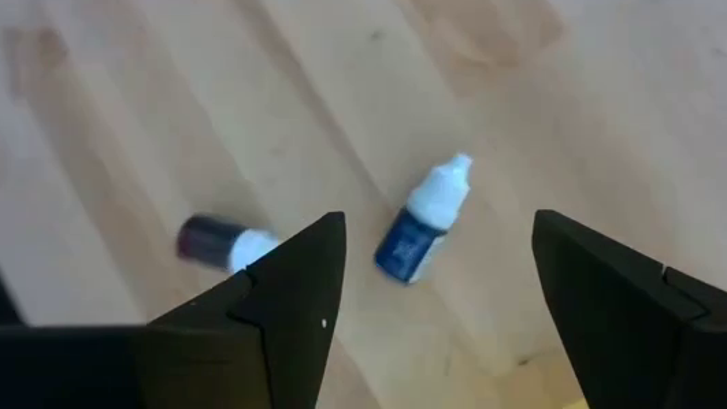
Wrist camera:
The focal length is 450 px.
- To tow the dark-capped little bottle at (223, 242) over to the white cap at (441, 192), which way should the robot drag it, left or right?
= right
- Pulling a string tight with the dark-capped little bottle at (223, 242) as the anchor and the white cap at (441, 192) as the far end, which way does it stretch in the image, right or left?
= right
